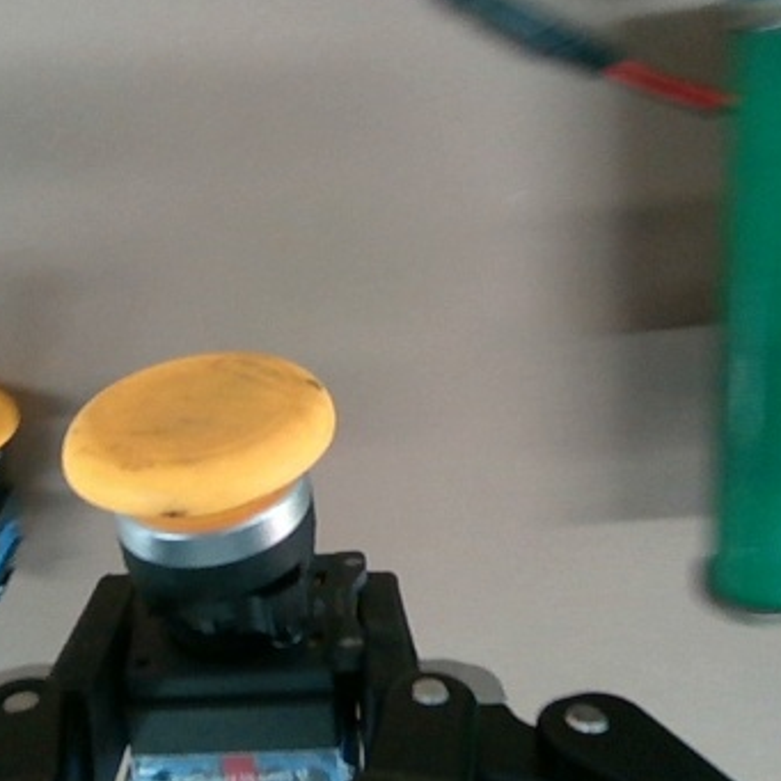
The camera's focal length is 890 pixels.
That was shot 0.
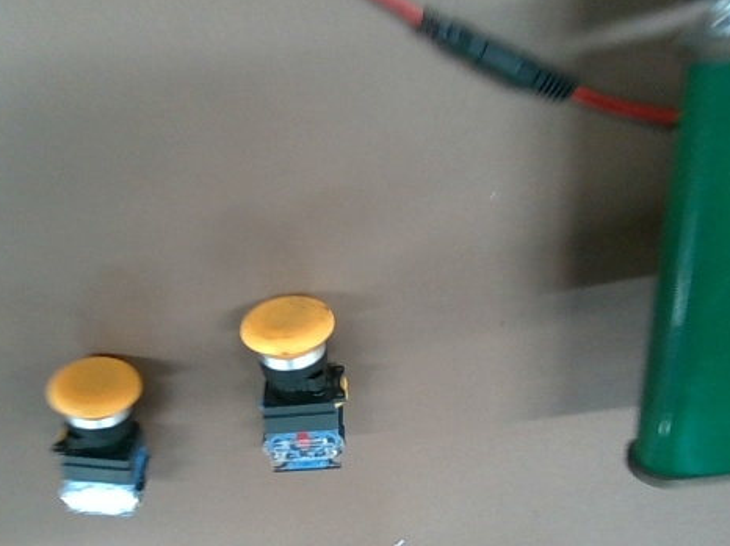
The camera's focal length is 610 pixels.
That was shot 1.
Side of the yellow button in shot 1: left.
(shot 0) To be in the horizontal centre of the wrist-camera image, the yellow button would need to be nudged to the right.
